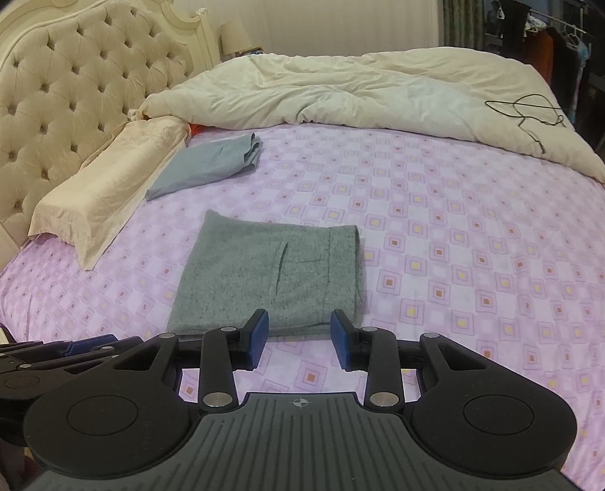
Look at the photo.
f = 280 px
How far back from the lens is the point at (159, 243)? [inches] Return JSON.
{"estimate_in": 20.8}

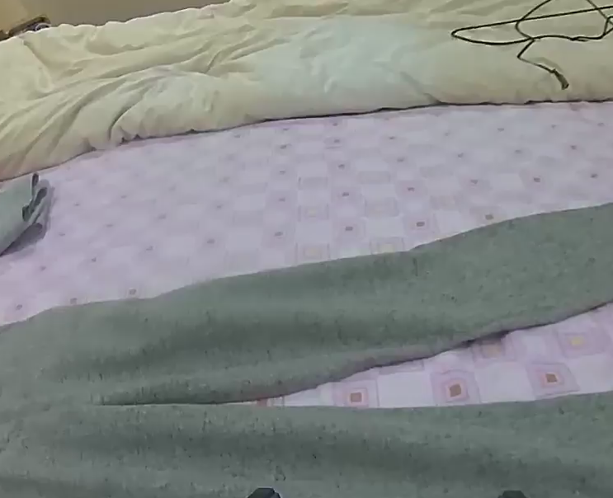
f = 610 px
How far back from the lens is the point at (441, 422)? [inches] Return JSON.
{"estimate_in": 15.9}

